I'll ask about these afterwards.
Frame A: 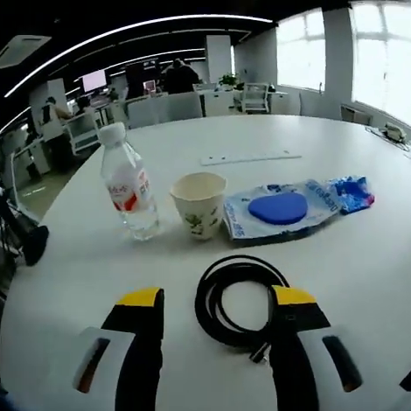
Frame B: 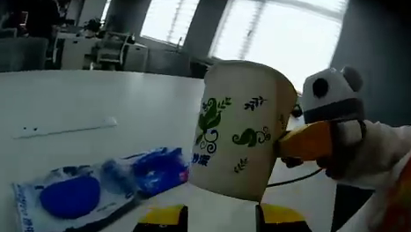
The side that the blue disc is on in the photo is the left.
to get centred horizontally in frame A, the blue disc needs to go left.
